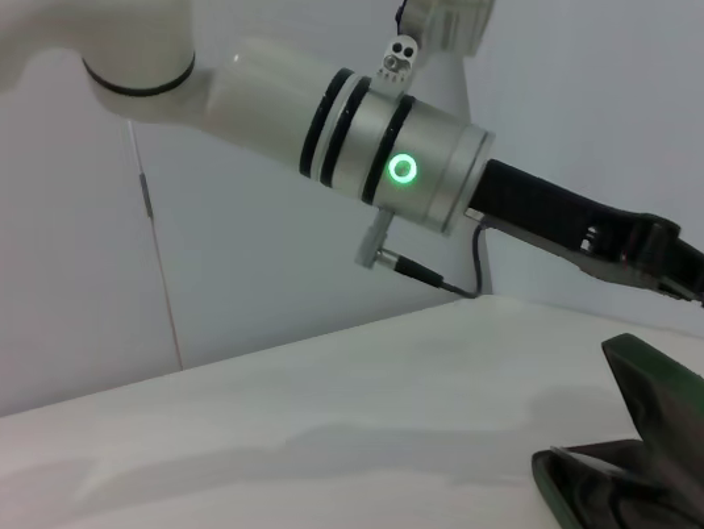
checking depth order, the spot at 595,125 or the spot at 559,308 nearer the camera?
The spot at 595,125
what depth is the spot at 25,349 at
76 cm
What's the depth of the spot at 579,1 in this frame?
72 cm
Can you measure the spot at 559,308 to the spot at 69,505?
54 cm
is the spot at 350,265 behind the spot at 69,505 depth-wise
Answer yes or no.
Yes
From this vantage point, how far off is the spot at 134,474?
58 cm
